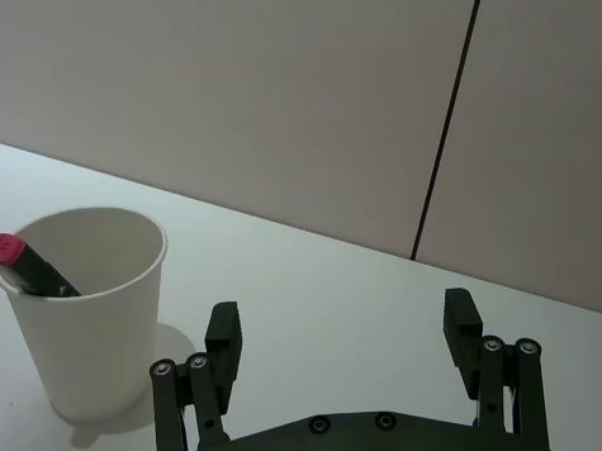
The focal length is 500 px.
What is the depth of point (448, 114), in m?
0.52
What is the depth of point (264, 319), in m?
0.48
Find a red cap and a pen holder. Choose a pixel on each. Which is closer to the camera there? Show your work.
Red cap: pixel (5, 247), depth: about 27.3 cm
Pen holder: pixel (85, 322), depth: about 31.3 cm
Compare the depths: 27.3 < 31.3
Closer to the camera: red cap
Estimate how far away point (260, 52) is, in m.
0.53
